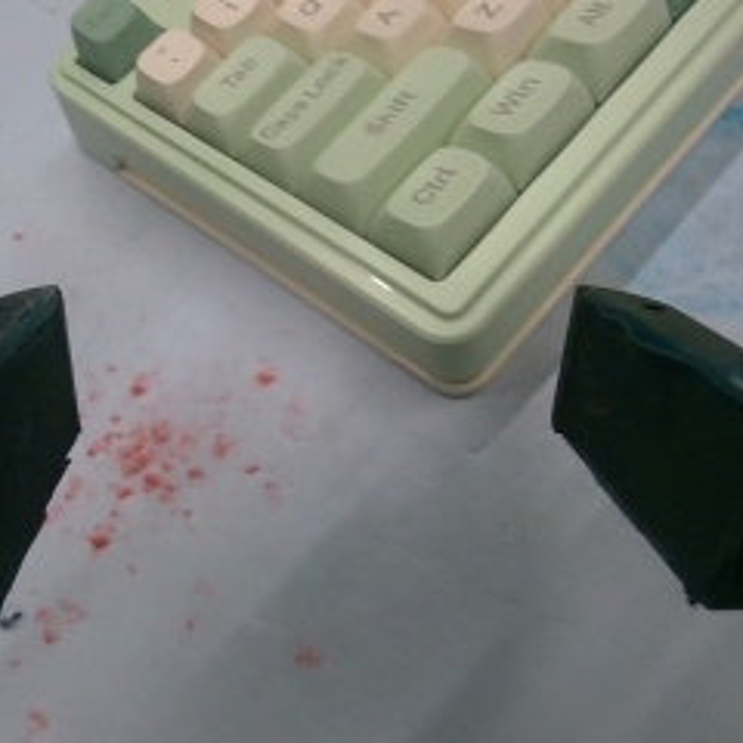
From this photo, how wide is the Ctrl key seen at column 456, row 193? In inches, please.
0.9 inches

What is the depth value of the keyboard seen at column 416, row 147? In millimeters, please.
Somewhere near 127 millimeters.

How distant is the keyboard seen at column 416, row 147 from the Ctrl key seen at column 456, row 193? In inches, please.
Somewhere around 0.6 inches.

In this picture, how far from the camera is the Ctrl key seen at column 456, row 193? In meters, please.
Maybe 0.118 meters.

